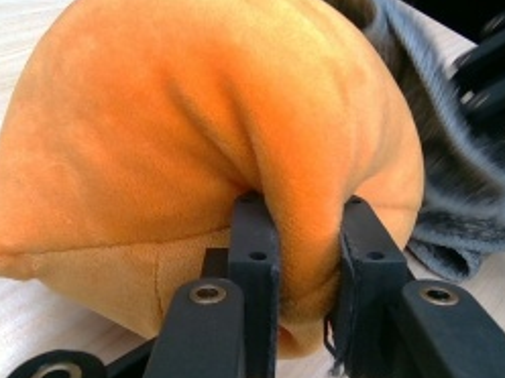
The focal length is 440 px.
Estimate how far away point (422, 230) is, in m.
0.203
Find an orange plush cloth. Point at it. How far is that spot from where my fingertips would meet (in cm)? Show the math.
Where the fingertips would meet: pixel (296, 234), depth ≈ 11.4 cm
Orange plush cloth: pixel (206, 92), depth ≈ 9.9 cm
Forward = object depth − fingertip depth = 9.9 − 11.4 = -1.5 cm
Right of the fingertips ≈ -2.1 cm
Down from the fingertips ≈ -3.3 cm
Total distance = √(forward² + right² + down²) = √((-1.5)² + (-2.1)² + (-3.3)²) = 4.2 cm
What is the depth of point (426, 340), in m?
0.062
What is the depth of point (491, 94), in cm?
16.9
